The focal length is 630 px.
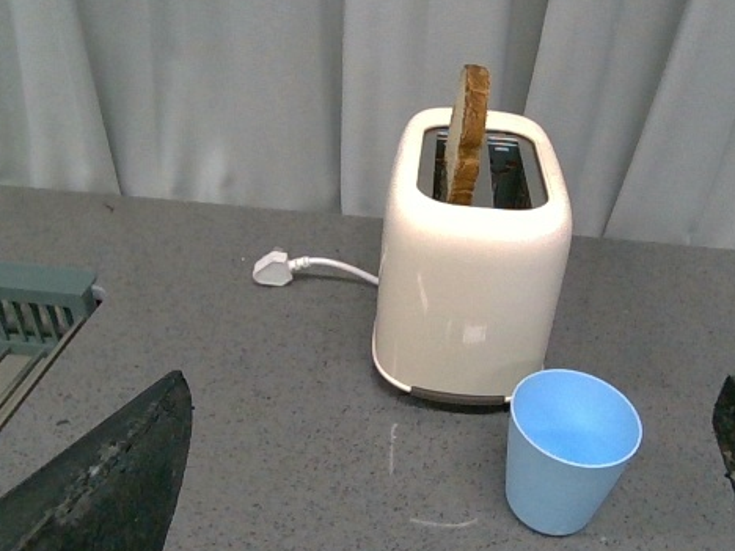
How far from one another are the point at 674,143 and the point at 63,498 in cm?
69.1

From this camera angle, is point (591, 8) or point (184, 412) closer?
point (184, 412)

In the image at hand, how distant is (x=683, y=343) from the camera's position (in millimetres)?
565

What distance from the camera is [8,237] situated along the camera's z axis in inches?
26.90

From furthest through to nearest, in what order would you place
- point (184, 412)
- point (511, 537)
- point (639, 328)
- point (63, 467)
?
1. point (639, 328)
2. point (511, 537)
3. point (184, 412)
4. point (63, 467)

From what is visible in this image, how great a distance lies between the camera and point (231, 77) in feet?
2.225

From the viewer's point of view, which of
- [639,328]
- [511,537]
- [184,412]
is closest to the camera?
[184,412]

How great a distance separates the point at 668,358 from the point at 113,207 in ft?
2.022

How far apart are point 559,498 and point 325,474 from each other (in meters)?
0.156

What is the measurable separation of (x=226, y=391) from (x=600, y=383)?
10.91 inches

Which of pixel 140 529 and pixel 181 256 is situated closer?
pixel 140 529

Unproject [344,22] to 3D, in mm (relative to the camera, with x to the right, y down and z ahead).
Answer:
(-22, -252, 626)

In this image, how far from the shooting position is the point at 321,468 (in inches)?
17.09

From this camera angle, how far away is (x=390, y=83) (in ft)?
2.141

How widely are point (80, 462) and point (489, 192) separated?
0.389 meters

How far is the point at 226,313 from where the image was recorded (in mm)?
578

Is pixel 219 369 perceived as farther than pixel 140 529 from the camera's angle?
Yes

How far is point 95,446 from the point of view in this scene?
0.080 meters

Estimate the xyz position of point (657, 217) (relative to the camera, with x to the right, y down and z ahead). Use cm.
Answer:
(32.7, -6.5, 69.4)

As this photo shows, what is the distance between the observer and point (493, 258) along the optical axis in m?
0.405

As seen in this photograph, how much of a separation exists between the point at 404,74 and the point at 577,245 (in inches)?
10.67

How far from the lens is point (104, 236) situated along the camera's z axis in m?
0.687

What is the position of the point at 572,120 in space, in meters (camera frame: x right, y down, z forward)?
(0.213, -0.162, 0.645)
